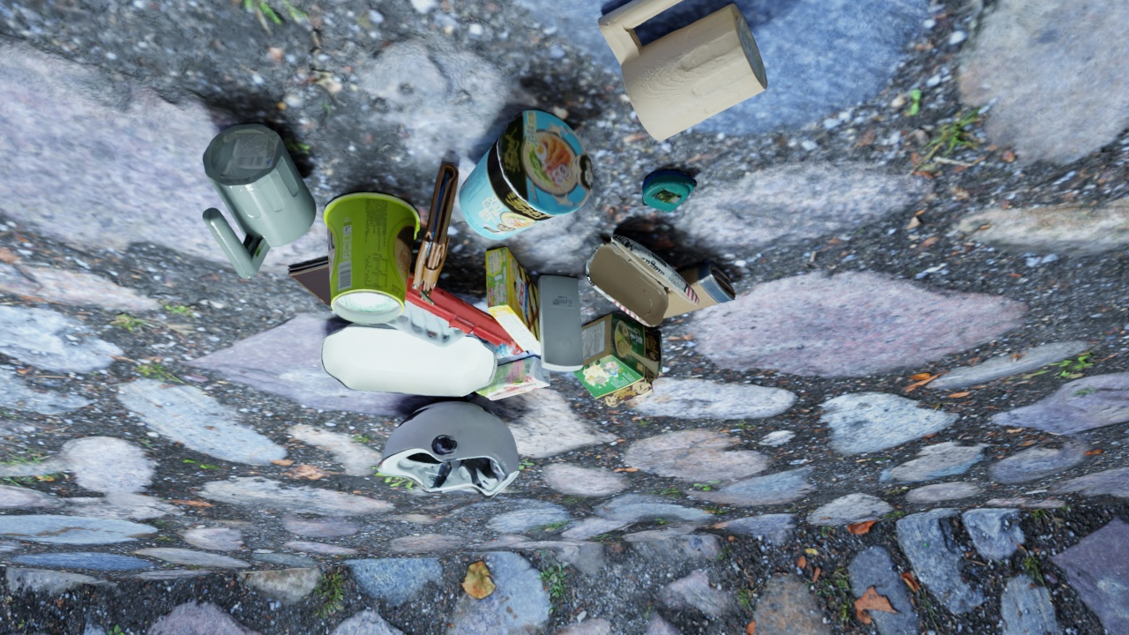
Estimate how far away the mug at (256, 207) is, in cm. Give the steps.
Edge pixels: (219, 133), (290, 243)
Actual size: about 13.2 cm
Apparent size = sqrt((290 - 219)^2 + (243 - 133)^2) = 131 px
Focal length: about 810 px
Depth = focal length * actual size / apparent size = 810 * 13.2 / 131 = 81.6 cm
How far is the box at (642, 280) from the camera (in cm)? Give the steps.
Edge pixels: (608, 241), (694, 308)
Actual size: about 14.1 cm
Apparent size = sqrt((694 - 608)^2 + (308 - 241)^2) = 109 px
Depth = focal length * actual size / apparent size = 810 * 14.1 / 109 = 104.8 cm
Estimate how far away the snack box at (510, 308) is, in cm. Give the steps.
Edge pixels: (487, 250), (539, 355)
Actual size: about 15.6 cm
Apparent size = sqrt((539 - 487)^2 + (355 - 250)^2) = 117 px
Depth = focal length * actual size / apparent size = 810 * 15.6 / 117 = 108.0 cm
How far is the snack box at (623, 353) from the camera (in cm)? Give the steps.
Edge pixels: (615, 311), (615, 405)
Actual size: about 14.5 cm
Apparent size = 405 - 311 = 94 px
Depth = focal length * actual size / apparent size = 810 * 14.5 / 94 = 124.9 cm
